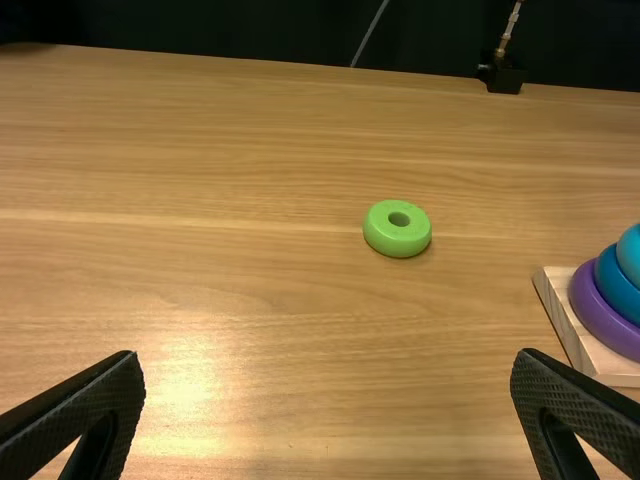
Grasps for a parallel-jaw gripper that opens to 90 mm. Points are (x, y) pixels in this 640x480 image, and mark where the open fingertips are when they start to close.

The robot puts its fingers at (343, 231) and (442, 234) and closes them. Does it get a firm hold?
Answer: Yes

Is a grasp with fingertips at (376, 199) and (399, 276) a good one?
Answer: Yes

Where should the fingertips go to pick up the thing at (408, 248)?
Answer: [[350, 221], [441, 247]]

